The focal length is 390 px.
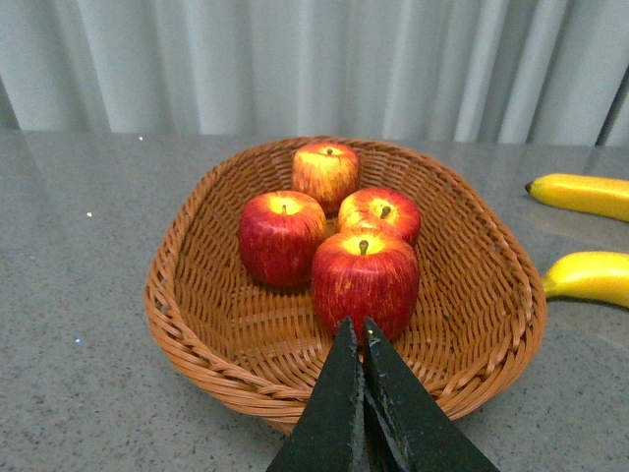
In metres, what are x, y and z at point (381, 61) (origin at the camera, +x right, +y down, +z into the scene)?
(0.104, -0.279, 0.603)

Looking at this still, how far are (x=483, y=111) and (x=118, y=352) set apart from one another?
619mm

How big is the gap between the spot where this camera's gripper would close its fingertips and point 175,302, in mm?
136

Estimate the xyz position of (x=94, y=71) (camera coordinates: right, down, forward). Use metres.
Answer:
(-0.342, -0.266, 0.606)

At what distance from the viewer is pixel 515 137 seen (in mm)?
649

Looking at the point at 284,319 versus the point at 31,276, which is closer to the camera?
the point at 284,319

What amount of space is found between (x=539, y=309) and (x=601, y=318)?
0.14 meters

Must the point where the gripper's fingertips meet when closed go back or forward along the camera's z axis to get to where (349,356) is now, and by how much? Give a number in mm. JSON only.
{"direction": "back", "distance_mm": 20}

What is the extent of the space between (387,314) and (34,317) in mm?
261

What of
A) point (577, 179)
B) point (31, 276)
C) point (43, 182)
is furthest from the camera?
point (43, 182)

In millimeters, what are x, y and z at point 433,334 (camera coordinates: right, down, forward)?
(81, 63, 266)

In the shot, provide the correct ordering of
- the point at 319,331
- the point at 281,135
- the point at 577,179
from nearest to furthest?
the point at 319,331 < the point at 577,179 < the point at 281,135

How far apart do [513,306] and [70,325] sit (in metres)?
0.30

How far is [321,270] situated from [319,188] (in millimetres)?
143

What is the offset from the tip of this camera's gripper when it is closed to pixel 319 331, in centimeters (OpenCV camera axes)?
(-0.5, 4.0, 16.8)

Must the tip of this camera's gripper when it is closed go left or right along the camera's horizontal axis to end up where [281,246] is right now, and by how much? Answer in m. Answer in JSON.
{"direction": "left", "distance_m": 0.031}

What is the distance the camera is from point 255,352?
0.827 feet

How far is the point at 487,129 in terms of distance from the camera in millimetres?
659

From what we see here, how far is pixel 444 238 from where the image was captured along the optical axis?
1.093ft

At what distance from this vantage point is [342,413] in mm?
67

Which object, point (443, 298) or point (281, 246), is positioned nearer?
point (281, 246)

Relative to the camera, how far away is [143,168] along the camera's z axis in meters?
0.53

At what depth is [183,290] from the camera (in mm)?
238

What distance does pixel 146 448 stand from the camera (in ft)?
0.69

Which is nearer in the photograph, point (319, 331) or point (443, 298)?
point (319, 331)

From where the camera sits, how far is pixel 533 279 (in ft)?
0.76

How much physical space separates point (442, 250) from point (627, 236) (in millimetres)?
234
